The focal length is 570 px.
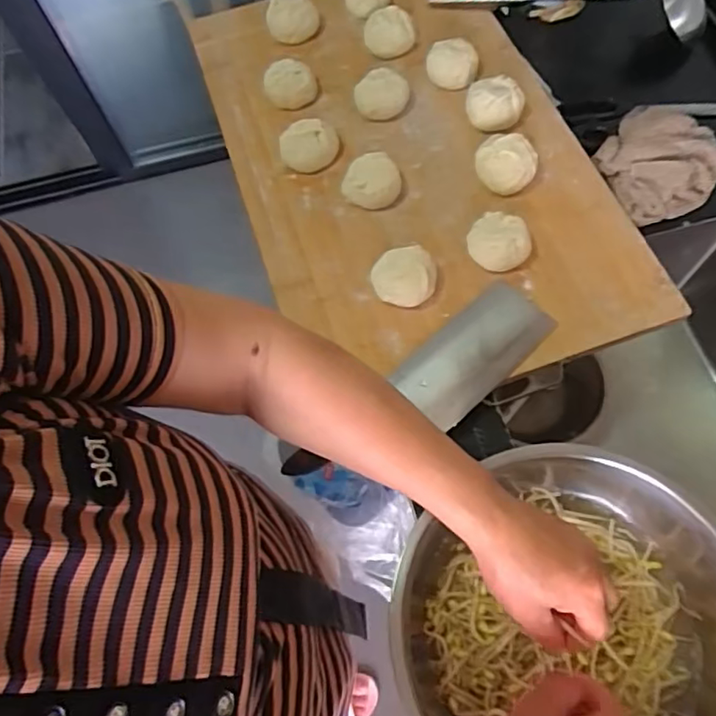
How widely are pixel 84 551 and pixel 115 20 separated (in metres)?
1.732

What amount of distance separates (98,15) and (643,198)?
1548 millimetres

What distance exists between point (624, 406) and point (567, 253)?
0.291 m

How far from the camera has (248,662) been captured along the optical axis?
294mm

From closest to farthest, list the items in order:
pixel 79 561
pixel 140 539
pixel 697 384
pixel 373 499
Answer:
1. pixel 79 561
2. pixel 140 539
3. pixel 373 499
4. pixel 697 384

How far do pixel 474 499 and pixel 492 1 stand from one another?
708 millimetres

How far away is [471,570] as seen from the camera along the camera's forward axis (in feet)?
1.624

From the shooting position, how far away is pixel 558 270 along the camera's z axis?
613 millimetres

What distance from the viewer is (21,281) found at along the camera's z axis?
0.246 metres

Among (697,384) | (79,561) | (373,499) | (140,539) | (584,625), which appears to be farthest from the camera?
(697,384)

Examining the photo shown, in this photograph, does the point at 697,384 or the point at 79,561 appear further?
the point at 697,384

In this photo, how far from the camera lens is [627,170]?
2.124 feet

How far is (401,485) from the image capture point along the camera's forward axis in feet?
1.206

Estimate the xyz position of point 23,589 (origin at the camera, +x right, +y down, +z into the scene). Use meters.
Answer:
(-0.121, 0.083, 0.209)

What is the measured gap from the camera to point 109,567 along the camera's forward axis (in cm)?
23.9

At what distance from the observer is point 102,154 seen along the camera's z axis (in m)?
1.554

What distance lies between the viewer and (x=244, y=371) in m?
0.346

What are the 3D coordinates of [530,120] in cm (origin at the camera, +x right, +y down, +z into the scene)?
(20.8, -28.7, 69.1)

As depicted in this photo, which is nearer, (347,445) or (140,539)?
(140,539)

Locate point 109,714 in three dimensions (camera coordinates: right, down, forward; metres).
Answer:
(-0.099, 0.141, 0.230)

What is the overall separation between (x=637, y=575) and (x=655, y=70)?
2.218 ft

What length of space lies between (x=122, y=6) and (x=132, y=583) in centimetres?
171.2

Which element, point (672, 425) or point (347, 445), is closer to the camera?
point (347, 445)
